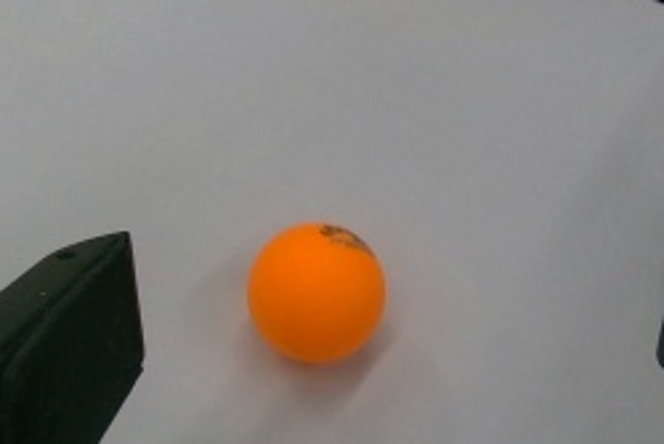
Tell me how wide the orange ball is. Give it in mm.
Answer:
Approximately 39 millimeters
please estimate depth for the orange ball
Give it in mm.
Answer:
Approximately 155 millimeters
